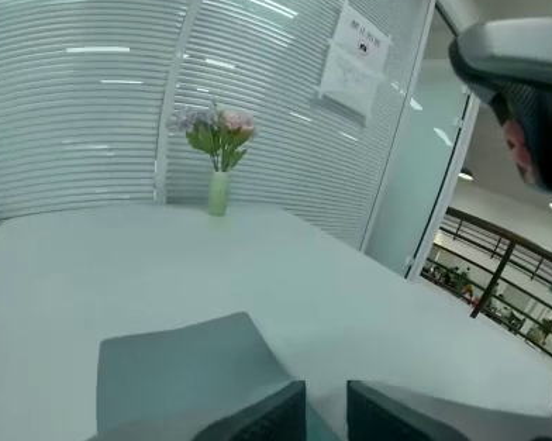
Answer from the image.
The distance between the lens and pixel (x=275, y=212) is 810 mm.
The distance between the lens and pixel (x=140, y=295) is 250 mm.
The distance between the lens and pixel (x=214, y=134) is 580 mm.
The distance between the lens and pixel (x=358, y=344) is 197 mm.
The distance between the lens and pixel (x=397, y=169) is 1310 mm.
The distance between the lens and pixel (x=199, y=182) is 796 mm.
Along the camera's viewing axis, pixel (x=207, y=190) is 820 mm out.
